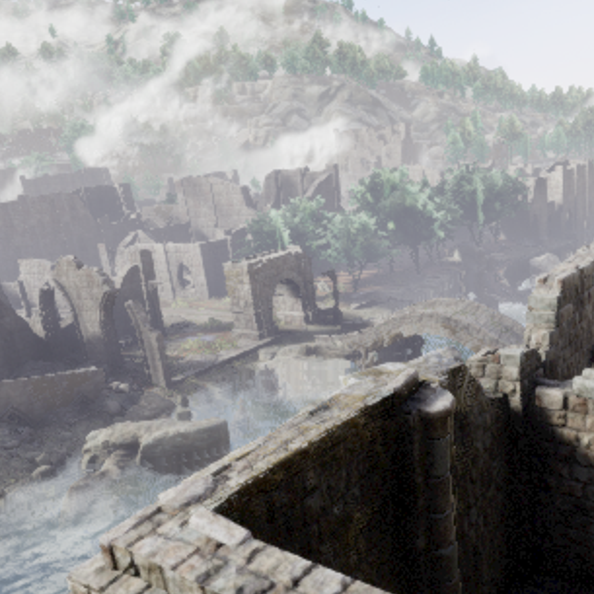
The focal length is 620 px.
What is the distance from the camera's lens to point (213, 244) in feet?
228

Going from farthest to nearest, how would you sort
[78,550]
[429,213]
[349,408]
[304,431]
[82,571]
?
[429,213] > [78,550] > [349,408] > [304,431] > [82,571]

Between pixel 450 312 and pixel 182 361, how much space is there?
64.5 feet

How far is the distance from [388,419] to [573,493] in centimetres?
675

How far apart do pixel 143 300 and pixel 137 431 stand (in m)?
24.6

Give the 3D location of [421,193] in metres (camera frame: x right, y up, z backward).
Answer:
(14.93, 11.73, -73.51)

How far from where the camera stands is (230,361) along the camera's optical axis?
152 ft

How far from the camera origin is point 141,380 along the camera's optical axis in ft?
141

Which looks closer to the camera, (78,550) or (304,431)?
(304,431)

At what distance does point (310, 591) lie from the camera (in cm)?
504

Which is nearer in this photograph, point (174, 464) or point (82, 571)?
point (82, 571)

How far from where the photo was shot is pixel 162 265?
7085cm

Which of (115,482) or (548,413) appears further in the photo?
(115,482)

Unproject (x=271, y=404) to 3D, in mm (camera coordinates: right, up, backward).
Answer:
(-1523, -7363, -41808)

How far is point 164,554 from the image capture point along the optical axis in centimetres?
589

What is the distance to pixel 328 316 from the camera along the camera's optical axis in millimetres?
57127

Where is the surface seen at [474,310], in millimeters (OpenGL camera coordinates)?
(13100, -1133, -44500)

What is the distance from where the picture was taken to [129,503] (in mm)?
29811

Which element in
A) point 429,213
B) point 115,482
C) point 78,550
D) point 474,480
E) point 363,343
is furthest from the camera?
point 429,213

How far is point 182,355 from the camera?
47.5m

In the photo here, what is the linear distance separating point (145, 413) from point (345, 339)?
1636 centimetres

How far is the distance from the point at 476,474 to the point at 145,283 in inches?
1819

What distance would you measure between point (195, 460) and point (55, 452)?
23.2ft
